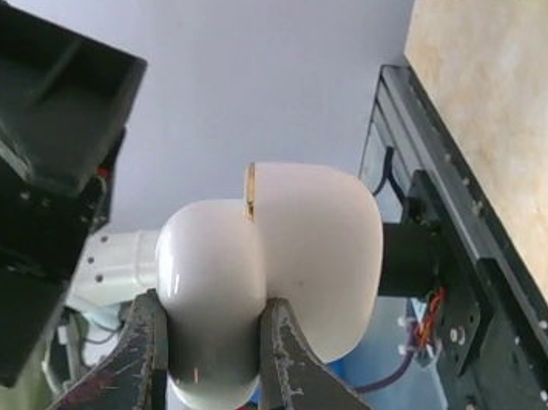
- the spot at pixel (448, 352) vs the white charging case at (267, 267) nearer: white charging case at (267, 267)
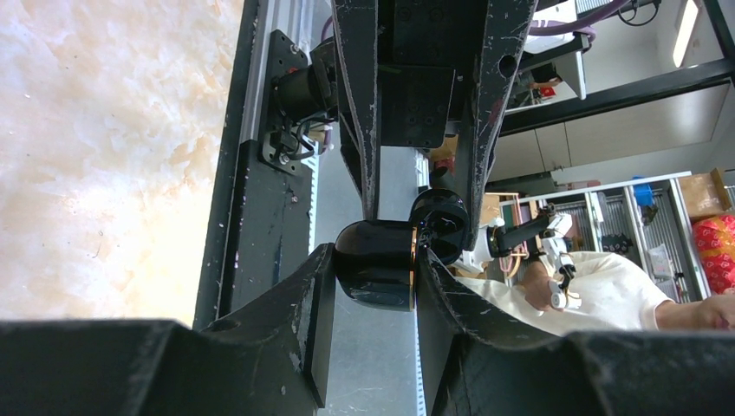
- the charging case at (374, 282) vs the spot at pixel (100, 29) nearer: charging case at (374, 282)
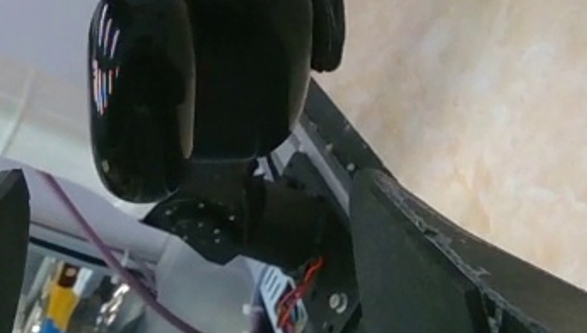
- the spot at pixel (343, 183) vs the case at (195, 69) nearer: case at (195, 69)
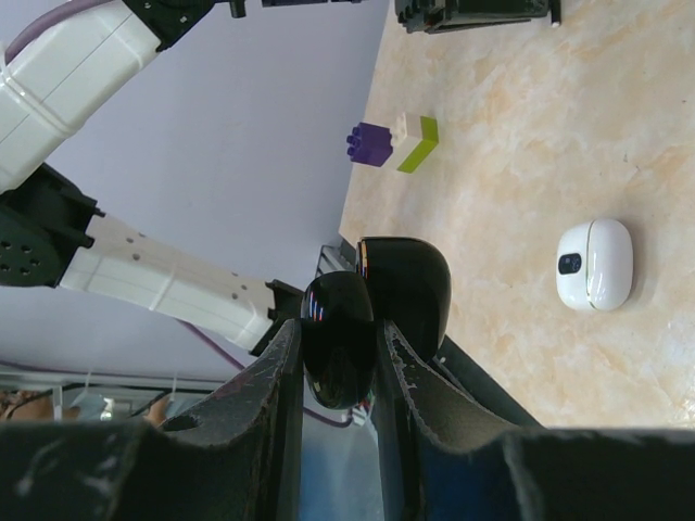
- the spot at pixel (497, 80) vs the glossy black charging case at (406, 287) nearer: glossy black charging case at (406, 287)
